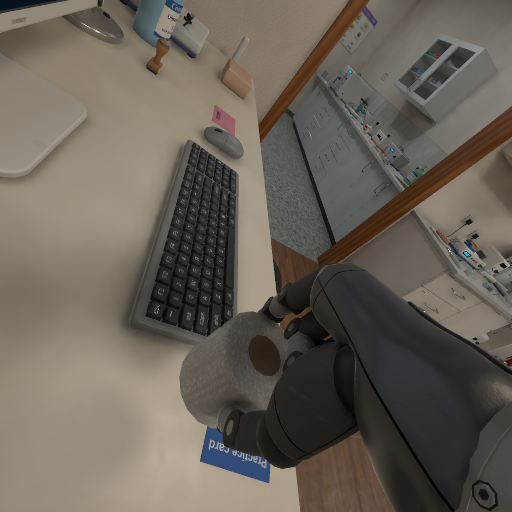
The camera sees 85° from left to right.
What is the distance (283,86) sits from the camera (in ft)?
4.924

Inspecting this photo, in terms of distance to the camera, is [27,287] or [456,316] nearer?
[27,287]

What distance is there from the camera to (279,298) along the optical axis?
18.1cm

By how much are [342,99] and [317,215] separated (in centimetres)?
244.1

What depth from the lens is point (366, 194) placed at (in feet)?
9.409

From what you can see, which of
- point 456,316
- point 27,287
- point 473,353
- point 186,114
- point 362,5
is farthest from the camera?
point 456,316

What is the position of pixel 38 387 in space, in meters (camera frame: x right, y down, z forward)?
(-0.176, 0.106, 0.225)

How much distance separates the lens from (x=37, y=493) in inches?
7.58

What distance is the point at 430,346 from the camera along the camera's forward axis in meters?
0.074

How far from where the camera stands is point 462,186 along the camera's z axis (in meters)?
2.004

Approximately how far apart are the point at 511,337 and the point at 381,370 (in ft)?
11.374

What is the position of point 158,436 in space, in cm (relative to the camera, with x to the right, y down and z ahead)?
(-9.0, 16.6, 25.6)

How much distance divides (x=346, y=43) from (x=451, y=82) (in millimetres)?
2815

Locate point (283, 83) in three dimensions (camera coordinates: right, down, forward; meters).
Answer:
(0.148, -0.925, 1.491)

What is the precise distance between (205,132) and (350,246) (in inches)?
77.43

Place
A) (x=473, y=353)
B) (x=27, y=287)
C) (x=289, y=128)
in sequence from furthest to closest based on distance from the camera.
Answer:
(x=289, y=128) → (x=27, y=287) → (x=473, y=353)

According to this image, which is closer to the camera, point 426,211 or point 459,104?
point 426,211

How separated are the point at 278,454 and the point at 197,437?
0.211 metres

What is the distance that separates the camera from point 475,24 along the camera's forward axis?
11.137 ft

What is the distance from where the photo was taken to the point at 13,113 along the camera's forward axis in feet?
1.161

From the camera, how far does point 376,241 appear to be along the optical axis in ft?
7.581

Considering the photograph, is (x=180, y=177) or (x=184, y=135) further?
(x=184, y=135)

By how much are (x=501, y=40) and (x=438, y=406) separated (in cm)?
459.4
